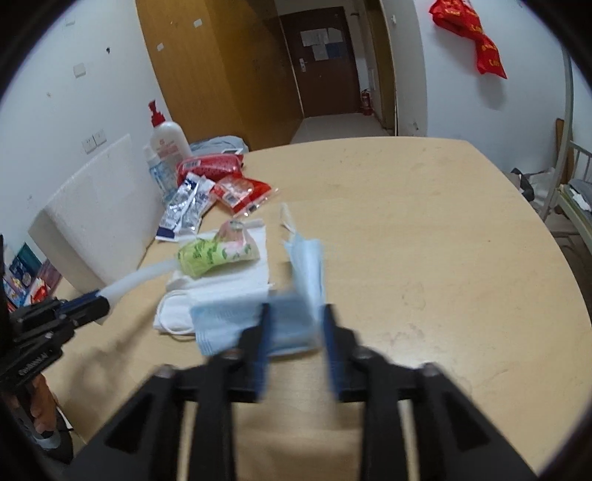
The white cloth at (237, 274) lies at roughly 210 mm from the camera.
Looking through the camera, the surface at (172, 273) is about 232 mm away.
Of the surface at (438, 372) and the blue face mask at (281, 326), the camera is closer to the surface at (438, 372).
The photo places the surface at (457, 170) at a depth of 268 mm.
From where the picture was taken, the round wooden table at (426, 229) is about 203 mm away.
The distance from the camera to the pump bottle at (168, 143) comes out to 341 mm.
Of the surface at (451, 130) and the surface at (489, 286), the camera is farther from the surface at (451, 130).
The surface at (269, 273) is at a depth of 208 mm.
